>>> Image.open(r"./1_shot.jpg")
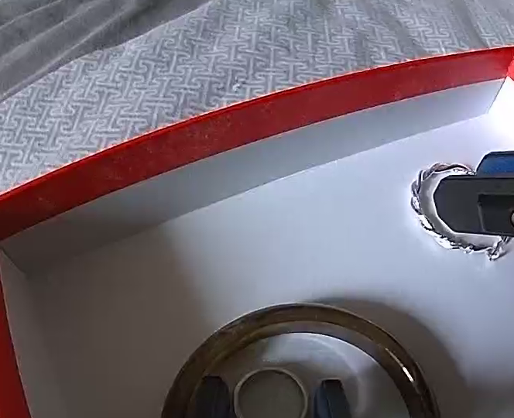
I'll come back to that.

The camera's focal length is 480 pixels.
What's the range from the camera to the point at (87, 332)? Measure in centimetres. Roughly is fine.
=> Approx. 13 centimeters
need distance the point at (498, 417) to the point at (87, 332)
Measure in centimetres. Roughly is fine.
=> Approx. 12 centimeters
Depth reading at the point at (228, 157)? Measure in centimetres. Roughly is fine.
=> Approx. 14 centimeters
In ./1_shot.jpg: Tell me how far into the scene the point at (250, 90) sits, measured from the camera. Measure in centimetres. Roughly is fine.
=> Approx. 19 centimeters
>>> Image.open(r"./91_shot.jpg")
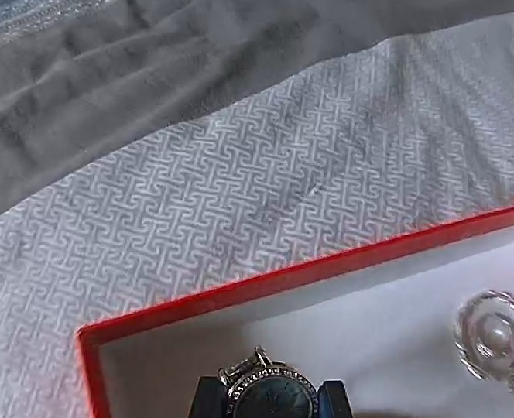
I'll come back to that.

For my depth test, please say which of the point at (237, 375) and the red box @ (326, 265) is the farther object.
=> The red box @ (326, 265)
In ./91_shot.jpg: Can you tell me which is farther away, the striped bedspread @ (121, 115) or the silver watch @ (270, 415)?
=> The striped bedspread
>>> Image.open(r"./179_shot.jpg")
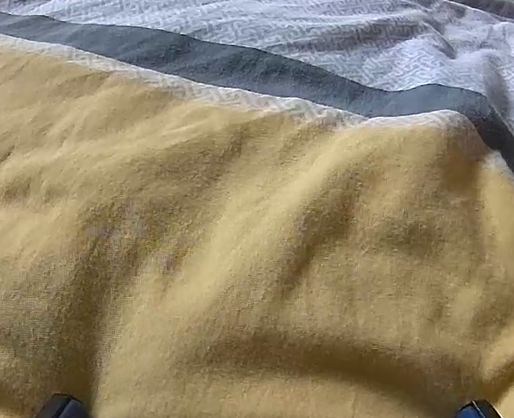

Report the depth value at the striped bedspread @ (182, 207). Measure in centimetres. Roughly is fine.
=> Approx. 13 centimeters
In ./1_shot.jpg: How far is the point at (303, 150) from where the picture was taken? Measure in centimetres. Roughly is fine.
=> Approx. 16 centimeters
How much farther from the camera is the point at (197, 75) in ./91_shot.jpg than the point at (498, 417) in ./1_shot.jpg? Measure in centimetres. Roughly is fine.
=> 14 centimeters
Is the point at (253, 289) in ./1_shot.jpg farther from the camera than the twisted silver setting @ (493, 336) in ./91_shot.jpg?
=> No
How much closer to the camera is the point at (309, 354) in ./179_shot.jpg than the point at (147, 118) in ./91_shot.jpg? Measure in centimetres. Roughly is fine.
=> 13 centimeters
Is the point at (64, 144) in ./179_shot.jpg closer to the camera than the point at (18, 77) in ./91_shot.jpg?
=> Yes
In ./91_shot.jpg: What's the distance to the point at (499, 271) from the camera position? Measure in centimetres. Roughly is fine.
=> Approx. 19 centimeters
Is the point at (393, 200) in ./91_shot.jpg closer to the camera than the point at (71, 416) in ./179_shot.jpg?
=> No
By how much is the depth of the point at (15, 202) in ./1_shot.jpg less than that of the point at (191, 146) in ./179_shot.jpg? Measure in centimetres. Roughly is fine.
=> 3 centimeters
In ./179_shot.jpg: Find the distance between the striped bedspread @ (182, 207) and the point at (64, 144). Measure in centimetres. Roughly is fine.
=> Approx. 5 centimeters
